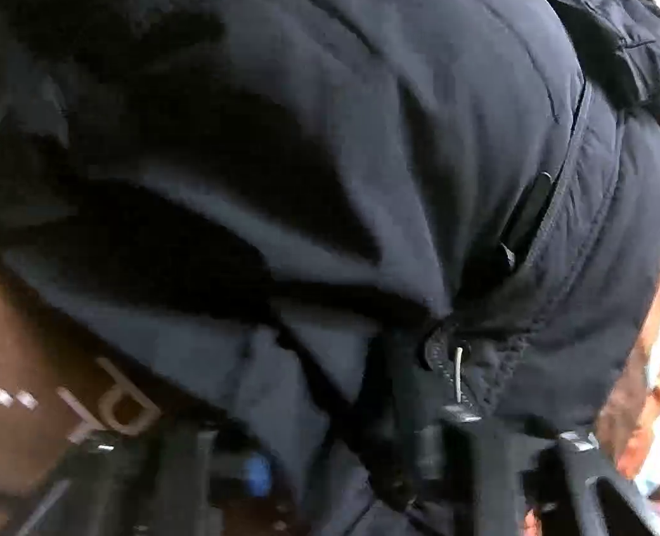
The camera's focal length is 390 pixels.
the spot at (608, 75) distance to camera: 18.1 cm
the spot at (219, 162) z-depth: 9.0 cm
distance from camera to the spot at (85, 307): 9.0 cm
